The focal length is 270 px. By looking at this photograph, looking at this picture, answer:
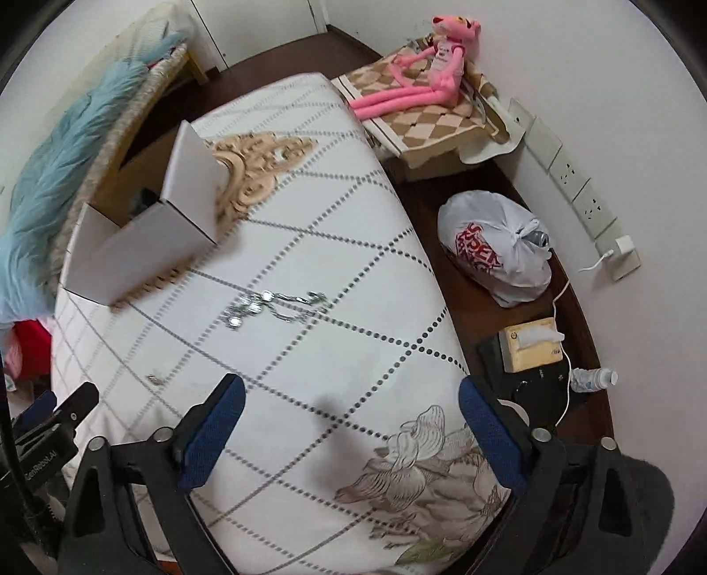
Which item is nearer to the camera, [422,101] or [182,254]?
[182,254]

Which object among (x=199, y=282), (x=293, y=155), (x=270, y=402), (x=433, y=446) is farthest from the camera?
(x=293, y=155)

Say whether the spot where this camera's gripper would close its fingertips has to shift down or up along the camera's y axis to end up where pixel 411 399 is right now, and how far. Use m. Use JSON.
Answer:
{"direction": "down", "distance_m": 0.021}

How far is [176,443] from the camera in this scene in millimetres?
60

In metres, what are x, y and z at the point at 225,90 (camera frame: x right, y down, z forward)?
(-0.814, -1.361, 1.226)

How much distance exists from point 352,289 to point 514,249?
406 millimetres

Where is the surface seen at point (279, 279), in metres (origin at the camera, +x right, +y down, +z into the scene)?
(-0.052, -0.015, 0.189)

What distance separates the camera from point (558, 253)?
49.3 cm

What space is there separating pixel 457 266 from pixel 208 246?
0.530 meters

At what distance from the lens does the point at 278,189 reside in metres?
0.218

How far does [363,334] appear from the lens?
6.57 inches

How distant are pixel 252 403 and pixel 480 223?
49.8 cm

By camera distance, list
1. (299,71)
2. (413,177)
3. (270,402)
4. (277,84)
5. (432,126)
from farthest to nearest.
(299,71)
(413,177)
(432,126)
(277,84)
(270,402)

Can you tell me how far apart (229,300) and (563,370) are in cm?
65.8

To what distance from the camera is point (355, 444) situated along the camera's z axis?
0.480 feet

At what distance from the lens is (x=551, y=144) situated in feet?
1.208

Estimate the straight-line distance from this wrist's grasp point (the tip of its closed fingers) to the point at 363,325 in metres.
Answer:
0.045

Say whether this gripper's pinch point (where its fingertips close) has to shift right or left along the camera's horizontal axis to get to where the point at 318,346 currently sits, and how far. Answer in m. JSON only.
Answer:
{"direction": "left", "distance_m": 0.022}

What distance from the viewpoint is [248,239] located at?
206 mm

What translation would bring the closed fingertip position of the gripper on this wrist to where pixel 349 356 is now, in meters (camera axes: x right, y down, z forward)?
(-0.002, -0.002, 0.035)

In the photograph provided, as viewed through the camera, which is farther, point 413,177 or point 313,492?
point 413,177

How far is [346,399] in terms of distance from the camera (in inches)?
6.15

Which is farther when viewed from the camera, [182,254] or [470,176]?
[470,176]

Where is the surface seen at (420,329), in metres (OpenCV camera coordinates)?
(0.041, 0.018, 0.161)

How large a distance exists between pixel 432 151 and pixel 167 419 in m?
0.619

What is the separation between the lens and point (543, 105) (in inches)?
13.05

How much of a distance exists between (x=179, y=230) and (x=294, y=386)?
0.147 m
